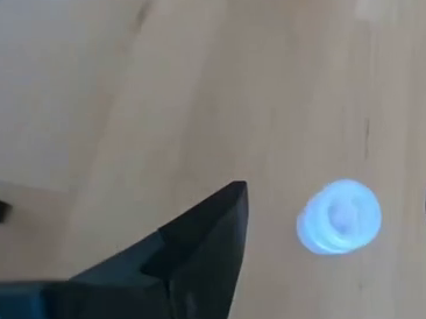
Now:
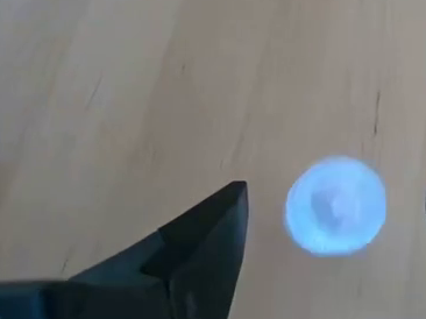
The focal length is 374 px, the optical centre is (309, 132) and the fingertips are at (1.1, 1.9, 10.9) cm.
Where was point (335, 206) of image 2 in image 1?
[339, 218]
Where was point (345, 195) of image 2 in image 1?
[346, 208]
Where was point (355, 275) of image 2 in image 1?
[354, 276]
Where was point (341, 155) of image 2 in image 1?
[340, 176]
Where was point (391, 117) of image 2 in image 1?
[379, 143]
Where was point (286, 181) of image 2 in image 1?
[299, 201]
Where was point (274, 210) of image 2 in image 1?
[288, 223]
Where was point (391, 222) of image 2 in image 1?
[384, 229]
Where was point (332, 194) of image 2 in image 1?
[337, 209]
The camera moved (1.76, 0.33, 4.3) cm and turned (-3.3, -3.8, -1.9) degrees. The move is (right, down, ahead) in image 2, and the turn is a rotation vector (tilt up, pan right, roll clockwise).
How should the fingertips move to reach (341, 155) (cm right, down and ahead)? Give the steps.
Same point in image 1: (340, 176)
Lens distortion: small
Corrected for the turn = (340, 176) rotated by (3.3, 3.8, 1.9) degrees = (364, 156)
Disparity in x = 364 - 341 = 23 px
Pixels from centre = 364 - 309 = 55 px
Depth = (focal length * move right - pixels from centre * move ahead) / disparity = (374 * 1.76 - 55 * 4.3) / 23 = (658.24 - 236.5) / 23 = 421.74 / 23 = 18.3 cm
Right of the camera = (x - centre x) * depth / focal length = (341 - 309) * 18.3 / 374 = 1.6 cm
Down from the camera = (y - centre y) * depth / focal length = (155 - 132) * 18.3 / 374 = 1.1 cm
From the fingertips = (right, down, depth) - fingertips = (1.6, 1.1, 18.3) - (1.1, 1.9, 10.9) = (0.5, -0.8, 7.4) cm
Between the fingers? no
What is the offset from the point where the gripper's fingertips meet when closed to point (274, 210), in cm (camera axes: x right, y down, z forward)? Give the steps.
Same point in image 1: (288, 223)
Lens distortion: small
Corrected for the turn = (288, 223) rotated by (3.3, 3.8, 1.9) degrees = (310, 200)
Disparity in x = 310 - 274 = 36 px
Pixels from centre = 310 - 309 = 1 px
Depth = (focal length * move right - pixels from centre * move ahead) / disparity = (374 * 1.76 - 1 * 4.3) / 36 = (658.24 - 4.3) / 36 = 653.94 / 36 = 18.2 cm
Right of the camera = (x - centre x) * depth / focal length = (274 - 309) * 18.2 / 374 = -1.7 cm
Down from the camera = (y - centre y) * depth / focal length = (210 - 132) * 18.2 / 374 = 3.8 cm
From the fingertips = (right, down, depth) - fingertips = (-1.7, 3.8, 18.2) - (1.1, 1.9, 10.9) = (-2.8, 1.9, 7.3) cm
Between the fingers? no
